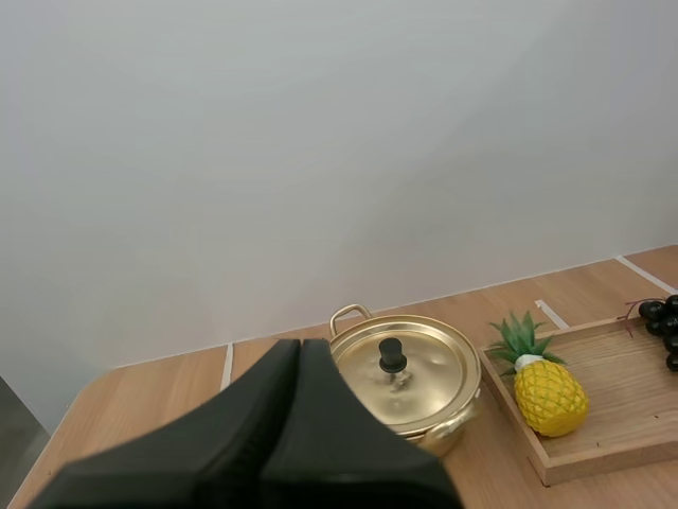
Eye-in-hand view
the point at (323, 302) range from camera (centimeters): 61
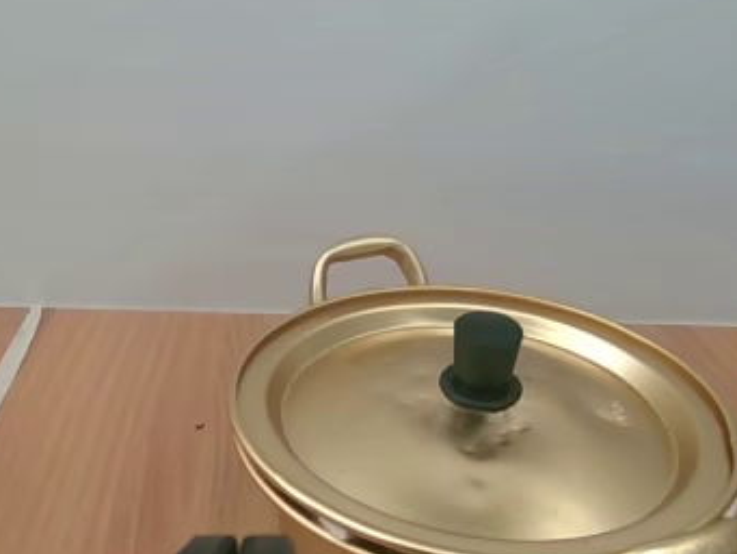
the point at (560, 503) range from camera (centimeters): 24
